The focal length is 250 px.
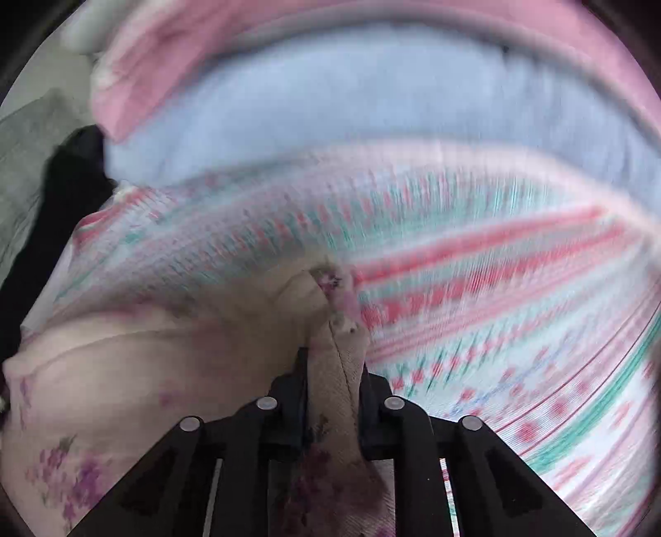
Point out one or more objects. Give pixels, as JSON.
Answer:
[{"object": "patterned blanket", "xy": [495, 310]}]

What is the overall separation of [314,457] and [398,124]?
219mm

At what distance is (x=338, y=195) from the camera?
0.612 ft

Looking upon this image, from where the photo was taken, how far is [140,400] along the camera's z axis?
10.8 centimetres

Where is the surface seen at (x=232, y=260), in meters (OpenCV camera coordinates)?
(-0.063, -0.015, 0.152)

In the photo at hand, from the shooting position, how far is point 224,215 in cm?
17.8

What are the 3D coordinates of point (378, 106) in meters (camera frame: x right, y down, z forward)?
(0.037, -0.142, 0.165)

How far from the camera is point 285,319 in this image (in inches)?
4.90

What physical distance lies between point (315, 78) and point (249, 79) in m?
0.060

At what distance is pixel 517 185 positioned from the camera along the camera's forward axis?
17.1 centimetres

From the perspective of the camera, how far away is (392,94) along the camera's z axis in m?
0.156

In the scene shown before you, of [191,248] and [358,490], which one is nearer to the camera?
[358,490]

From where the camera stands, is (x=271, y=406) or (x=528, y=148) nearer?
(x=271, y=406)

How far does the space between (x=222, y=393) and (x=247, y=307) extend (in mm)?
48

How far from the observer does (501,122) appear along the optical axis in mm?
141

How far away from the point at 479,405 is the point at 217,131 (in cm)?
30.2

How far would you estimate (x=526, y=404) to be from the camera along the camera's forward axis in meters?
0.112

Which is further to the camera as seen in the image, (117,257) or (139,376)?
(117,257)
